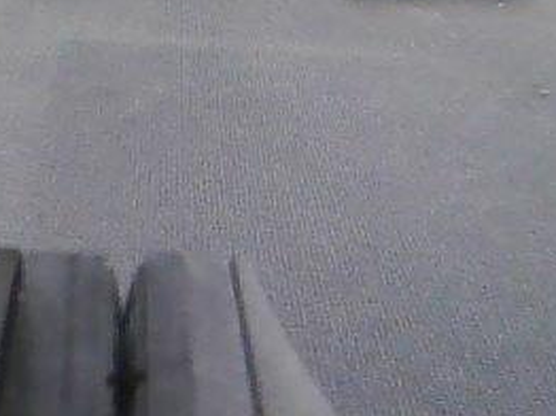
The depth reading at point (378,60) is 62.8 cm.
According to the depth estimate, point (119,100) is 52.9 cm from the camera.
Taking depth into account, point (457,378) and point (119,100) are 24.0 cm apart.
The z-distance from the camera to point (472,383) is 36.3 cm.
